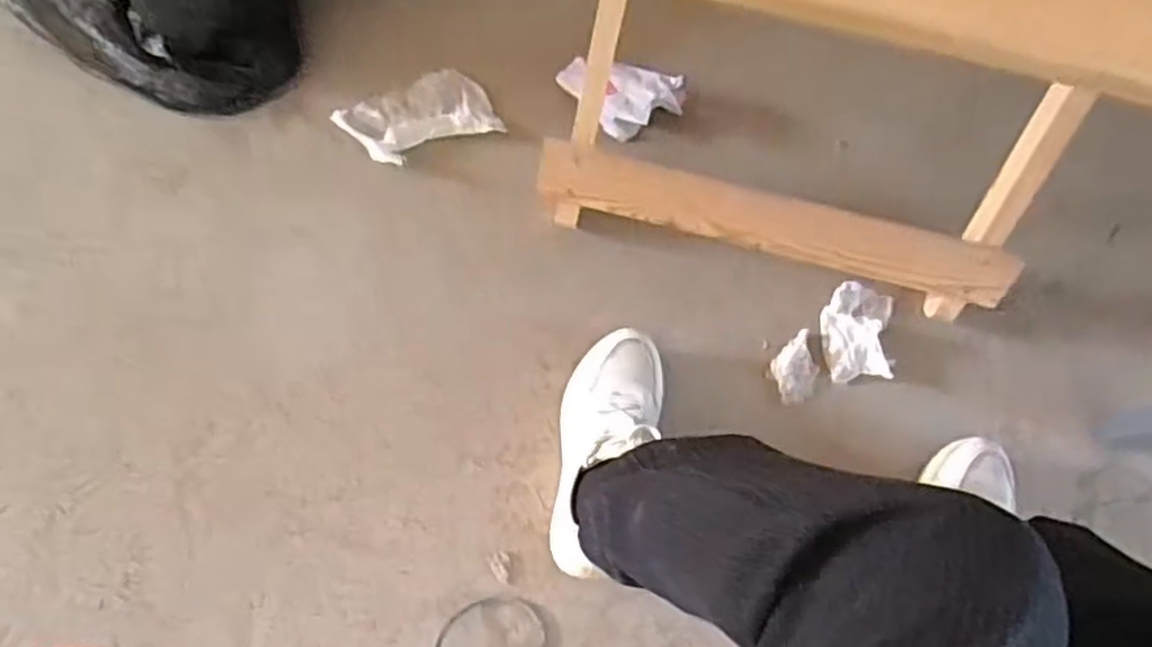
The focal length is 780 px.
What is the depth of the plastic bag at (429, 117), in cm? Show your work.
Opposite edges: (352, 138), (487, 94)
Actual size ≈ 16.0 cm
Apparent size = √((487 − 352)² + (138 − 94)²) = 142 px
Distance = focal length × actual size / apparent size = 780 × 16.0 / 142 = 87.9 cm
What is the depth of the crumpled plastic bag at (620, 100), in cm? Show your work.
Opposite edges: (555, 79), (683, 106)
Actual size ≈ 14.6 cm
Apparent size = √((683 − 555)² + (106 − 79)²) = 131 px
Distance = focal length × actual size / apparent size = 780 × 14.6 / 131 = 86.9 cm
